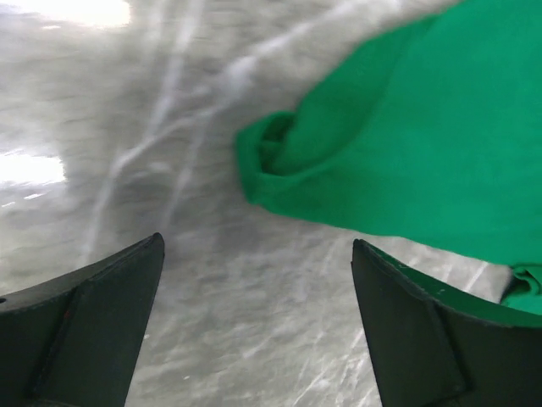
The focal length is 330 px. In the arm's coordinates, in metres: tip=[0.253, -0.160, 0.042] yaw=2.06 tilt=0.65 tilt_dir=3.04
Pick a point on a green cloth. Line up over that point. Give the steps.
Green cloth: pixel (415, 144)
Where the gripper would land: (235, 218)
Offset right in the picture ~ 0.104 m
Offset up in the picture ~ 0.036 m
Picture right, in the arm's axes = (cos(yaw), sin(yaw)) = (cos(2.06), sin(2.06)) = (-0.470, 0.883)
Picture up, in the arm's axes = (-sin(yaw), cos(yaw)) = (-0.883, -0.470)
Move = offset right * picture right + offset up * picture up = 0.104 * (-0.470, 0.883) + 0.036 * (-0.883, -0.470) = (-0.081, 0.075) m
Target = tip + move = (0.253, -0.160) + (-0.081, 0.075) = (0.172, -0.085) m
Distance to move = sqrt((-0.081)**2 + 0.075**2) = 0.110 m
Lined up before moving (within 0.02 m)? 0.110 >= 0.02, so no
